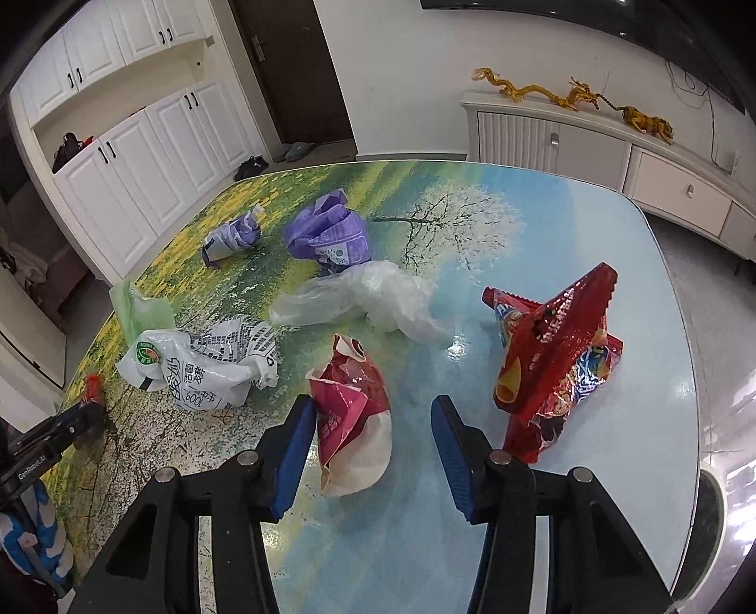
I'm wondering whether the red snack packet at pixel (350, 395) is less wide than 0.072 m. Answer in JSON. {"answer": true}
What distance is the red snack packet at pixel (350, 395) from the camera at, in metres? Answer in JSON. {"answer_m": 0.109}
